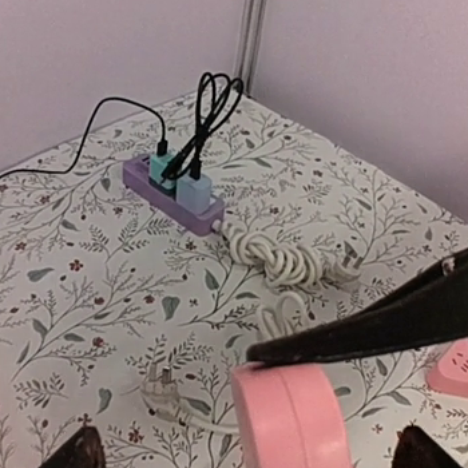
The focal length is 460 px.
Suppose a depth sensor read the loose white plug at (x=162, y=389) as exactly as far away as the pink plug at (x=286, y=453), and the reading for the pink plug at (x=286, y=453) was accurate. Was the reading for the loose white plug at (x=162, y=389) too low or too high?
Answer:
Too low
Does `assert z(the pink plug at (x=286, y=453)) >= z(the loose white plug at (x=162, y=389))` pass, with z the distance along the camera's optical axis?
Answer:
No
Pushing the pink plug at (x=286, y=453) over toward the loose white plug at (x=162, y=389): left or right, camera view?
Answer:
Left
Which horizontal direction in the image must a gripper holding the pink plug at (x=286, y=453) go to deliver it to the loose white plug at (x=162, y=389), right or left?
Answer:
Left
